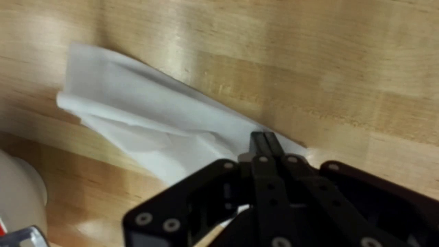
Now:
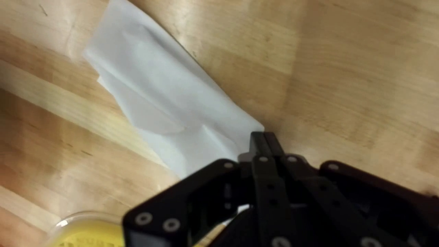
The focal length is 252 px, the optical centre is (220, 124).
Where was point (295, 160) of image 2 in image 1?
on the gripper
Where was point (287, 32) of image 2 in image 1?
[383, 46]
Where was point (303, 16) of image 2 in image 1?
[401, 27]
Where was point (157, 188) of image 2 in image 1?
hidden
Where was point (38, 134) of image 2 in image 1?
[100, 189]
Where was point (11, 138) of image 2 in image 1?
[69, 197]
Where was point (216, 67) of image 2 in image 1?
[301, 94]
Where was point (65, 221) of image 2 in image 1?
out of view
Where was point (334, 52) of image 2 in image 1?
out of view
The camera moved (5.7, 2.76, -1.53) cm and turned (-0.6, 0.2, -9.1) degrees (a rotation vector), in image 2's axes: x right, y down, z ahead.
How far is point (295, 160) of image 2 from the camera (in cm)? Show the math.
In image 1: it moves with the camera, so can't triangulate
Depth by eye ≈ 12.8 cm
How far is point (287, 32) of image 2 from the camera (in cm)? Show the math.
In image 1: (383, 46)
Lens distortion: small
With the camera's turn undone = (383, 46) rotated by (0.6, -0.2, 9.1) degrees = (393, 70)
Parallax in x = 393 - 287 = 106 px
Pixels from centre = 393 - 220 = 173 px
Depth = (focal length · move right - pixels from centre · move ahead) / parallax = (252 · 5.7 - 173 · (-1.53)) / 106 = (1436.4 - (-264.69)) / 106 = 1701.09 / 106 = 16.0 cm
